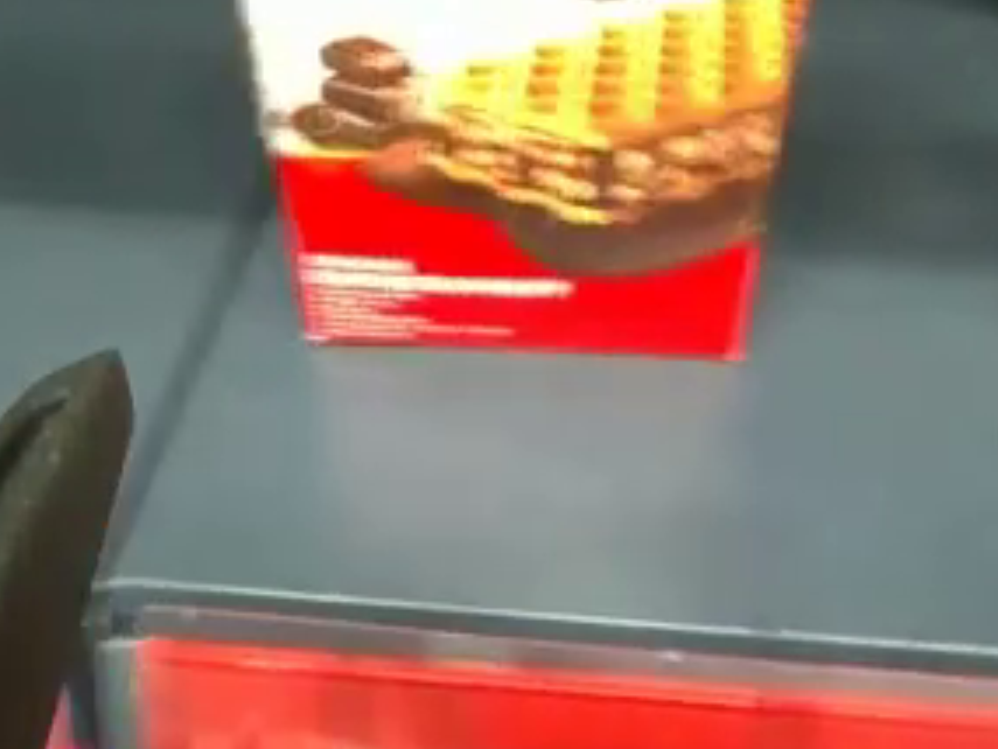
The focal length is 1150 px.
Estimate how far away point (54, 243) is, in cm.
29.6
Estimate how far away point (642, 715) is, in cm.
20.2
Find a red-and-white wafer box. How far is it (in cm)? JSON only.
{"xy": [520, 61], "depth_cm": 21.3}
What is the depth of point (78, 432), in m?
0.110
